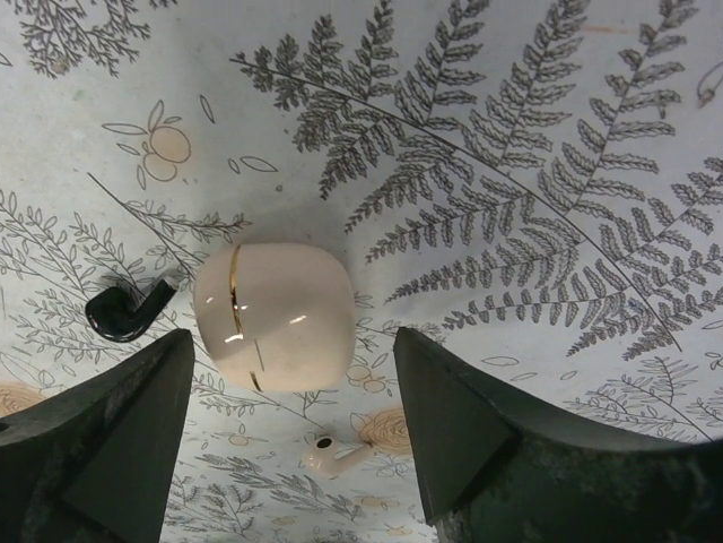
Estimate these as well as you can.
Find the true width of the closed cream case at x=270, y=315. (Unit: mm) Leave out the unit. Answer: 44
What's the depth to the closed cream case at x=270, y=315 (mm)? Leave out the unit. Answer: 124
